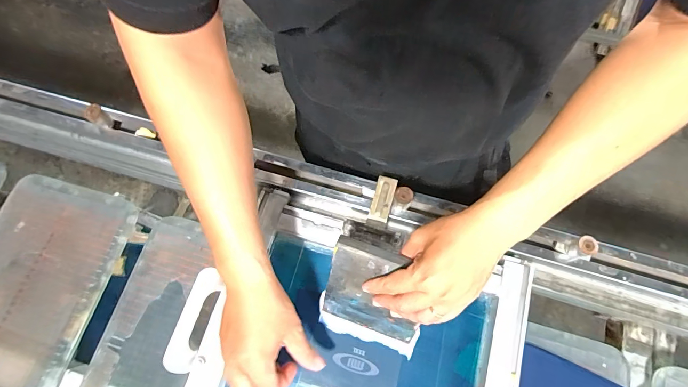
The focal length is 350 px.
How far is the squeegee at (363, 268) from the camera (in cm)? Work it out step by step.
Opposite edges: (323, 300), (417, 326)
Physical size: about 11.4 cm
Size in the image = sqrt((417 - 323)^2 + (326 - 300)^2) = 98 px
Depth = focal length * physical size / size in the image = 350 * 11.4 / 98 = 40.7 cm
